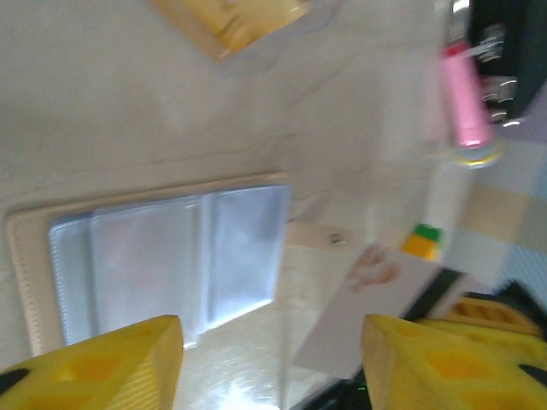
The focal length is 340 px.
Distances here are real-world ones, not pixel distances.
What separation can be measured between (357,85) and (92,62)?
19.3cm

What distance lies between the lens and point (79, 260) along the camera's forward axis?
156mm

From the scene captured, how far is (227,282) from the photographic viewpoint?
21.6 centimetres

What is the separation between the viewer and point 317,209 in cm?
27.7

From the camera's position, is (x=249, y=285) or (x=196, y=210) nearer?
(x=196, y=210)

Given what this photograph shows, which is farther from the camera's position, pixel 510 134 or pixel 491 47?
pixel 510 134

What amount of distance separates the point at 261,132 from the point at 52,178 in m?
0.116

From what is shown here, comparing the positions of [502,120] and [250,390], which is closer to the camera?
[250,390]

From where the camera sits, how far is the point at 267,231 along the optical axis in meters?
0.232

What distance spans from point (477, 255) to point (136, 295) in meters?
0.652

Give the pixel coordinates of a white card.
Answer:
(367, 312)

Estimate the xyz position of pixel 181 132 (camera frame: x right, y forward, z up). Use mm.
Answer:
(-45, 173, 38)

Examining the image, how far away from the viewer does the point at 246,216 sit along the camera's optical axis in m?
0.214

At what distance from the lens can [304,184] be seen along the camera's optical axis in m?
0.255

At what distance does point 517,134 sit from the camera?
1.903 feet

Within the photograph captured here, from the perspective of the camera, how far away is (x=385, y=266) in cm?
15.8

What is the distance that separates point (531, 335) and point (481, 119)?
30.5 cm

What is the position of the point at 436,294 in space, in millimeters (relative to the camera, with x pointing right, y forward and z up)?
(78, 156, -41)
